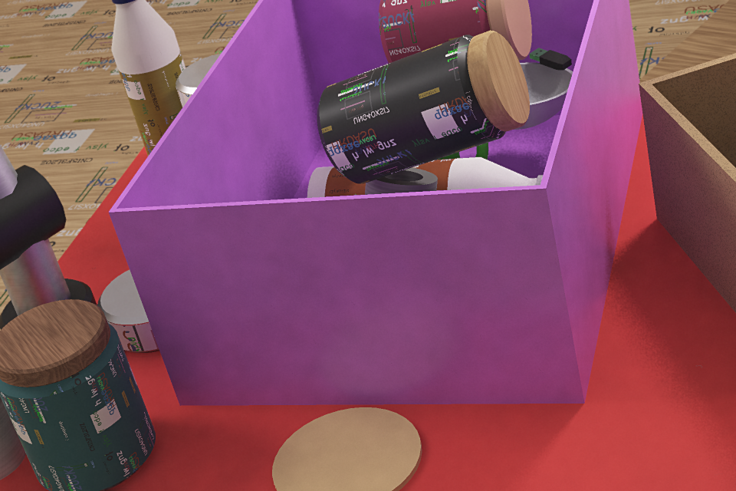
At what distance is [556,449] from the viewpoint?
0.94 meters

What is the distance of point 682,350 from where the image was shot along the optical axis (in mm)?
997

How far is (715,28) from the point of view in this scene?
6.932 ft

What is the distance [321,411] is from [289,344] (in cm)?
5.6

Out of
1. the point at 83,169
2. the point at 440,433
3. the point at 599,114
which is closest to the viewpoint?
the point at 440,433

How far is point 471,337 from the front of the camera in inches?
38.05

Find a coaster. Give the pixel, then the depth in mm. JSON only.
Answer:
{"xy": [349, 453], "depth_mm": 978}

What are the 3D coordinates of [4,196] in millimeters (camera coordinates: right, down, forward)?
(-275, -37, 1100)

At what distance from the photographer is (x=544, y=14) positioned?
125.6cm

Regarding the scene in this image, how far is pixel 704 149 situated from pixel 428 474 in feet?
0.93

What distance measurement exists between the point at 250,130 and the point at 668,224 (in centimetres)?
34.9

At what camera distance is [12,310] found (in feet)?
3.84

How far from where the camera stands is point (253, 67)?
1.22 metres

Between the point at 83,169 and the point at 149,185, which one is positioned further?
the point at 83,169

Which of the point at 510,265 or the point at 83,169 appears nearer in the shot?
the point at 510,265

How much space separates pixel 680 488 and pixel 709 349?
13.7 centimetres

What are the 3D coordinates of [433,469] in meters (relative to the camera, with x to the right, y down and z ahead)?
(0.043, 0.147, 0.951)

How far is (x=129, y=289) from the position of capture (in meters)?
1.16
